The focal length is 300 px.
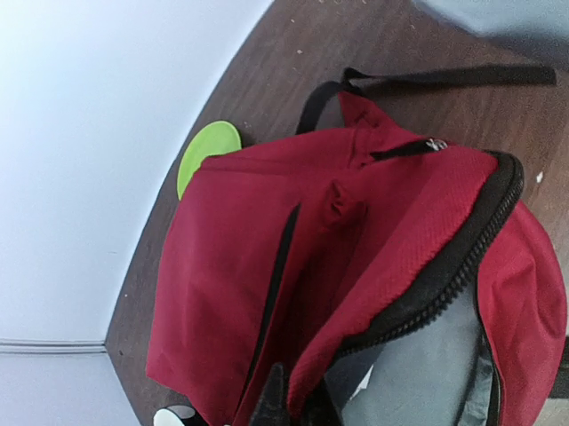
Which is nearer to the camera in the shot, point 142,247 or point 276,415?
point 276,415

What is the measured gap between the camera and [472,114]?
0.248 meters

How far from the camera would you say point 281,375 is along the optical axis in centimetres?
8.1

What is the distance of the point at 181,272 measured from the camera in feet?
0.827

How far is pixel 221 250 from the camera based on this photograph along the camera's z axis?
23.1 cm

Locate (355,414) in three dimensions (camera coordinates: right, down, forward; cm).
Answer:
(6.0, 18.3, 24.1)

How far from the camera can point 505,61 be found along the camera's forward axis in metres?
0.229

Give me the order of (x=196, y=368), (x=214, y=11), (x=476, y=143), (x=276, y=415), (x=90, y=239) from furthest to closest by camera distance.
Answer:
(x=90, y=239)
(x=214, y=11)
(x=476, y=143)
(x=196, y=368)
(x=276, y=415)

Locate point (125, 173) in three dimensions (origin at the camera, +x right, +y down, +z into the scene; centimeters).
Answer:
(-31.8, -9.2, 50.7)

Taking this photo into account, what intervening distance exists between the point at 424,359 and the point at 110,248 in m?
0.607

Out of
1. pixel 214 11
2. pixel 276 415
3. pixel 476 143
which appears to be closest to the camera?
pixel 276 415

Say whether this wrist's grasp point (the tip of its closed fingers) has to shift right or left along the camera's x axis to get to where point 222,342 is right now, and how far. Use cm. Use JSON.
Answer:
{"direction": "left", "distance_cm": 5.2}

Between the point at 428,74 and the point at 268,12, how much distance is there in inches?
14.20

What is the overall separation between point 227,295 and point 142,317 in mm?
415

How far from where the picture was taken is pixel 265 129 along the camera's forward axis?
0.407 m

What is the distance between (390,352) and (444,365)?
2.01 inches

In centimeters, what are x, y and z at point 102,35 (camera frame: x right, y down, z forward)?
(-30.7, -30.2, 35.2)

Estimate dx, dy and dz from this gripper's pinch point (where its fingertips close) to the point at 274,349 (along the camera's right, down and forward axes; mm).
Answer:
(-13, 32, 94)

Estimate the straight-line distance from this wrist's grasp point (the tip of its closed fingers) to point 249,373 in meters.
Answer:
0.113

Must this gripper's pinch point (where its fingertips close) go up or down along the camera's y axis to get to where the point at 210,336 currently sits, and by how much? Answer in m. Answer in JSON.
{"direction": "down", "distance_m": 0.034}

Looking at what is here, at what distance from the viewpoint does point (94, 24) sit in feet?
1.093

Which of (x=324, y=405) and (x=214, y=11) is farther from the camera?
(x=214, y=11)

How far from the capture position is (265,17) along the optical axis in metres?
0.476

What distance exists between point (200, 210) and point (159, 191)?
1.133 ft

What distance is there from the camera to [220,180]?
0.269 meters

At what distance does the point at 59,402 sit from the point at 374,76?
33.30 inches

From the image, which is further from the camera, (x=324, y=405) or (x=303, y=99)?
(x=303, y=99)
